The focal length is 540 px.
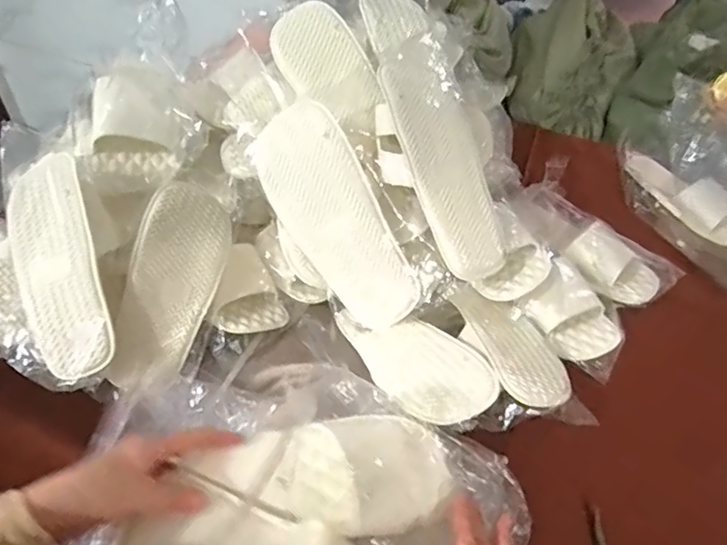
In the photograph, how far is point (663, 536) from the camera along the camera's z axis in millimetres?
522

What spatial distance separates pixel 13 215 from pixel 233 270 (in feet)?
0.77

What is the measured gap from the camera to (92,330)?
1.778ft

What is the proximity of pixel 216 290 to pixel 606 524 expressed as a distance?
1.552ft

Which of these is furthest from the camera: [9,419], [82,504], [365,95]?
[365,95]

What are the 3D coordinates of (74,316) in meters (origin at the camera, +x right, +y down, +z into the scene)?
(-0.294, 0.045, 0.545)

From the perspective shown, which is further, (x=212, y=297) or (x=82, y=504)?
(x=212, y=297)

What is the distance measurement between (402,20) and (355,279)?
364mm

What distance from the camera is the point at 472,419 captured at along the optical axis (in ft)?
1.70

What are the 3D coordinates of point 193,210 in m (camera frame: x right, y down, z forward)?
(-0.193, -0.071, 0.608)

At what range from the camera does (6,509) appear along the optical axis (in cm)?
35.5

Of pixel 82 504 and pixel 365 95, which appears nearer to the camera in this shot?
pixel 82 504

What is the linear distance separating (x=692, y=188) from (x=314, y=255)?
0.62m

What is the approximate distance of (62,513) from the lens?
1.252ft

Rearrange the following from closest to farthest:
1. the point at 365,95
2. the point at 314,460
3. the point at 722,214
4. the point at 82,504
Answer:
1. the point at 82,504
2. the point at 314,460
3. the point at 365,95
4. the point at 722,214

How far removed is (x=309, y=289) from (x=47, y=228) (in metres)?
0.30

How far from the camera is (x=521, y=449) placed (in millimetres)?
560

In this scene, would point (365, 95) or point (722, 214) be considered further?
point (722, 214)

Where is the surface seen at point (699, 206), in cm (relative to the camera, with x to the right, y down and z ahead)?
(52.6, -10.4, 83.9)

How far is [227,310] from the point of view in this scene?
64.1 centimetres

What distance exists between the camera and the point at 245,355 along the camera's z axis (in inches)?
24.53

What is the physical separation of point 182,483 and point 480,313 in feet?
1.25

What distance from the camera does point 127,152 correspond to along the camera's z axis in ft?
2.14
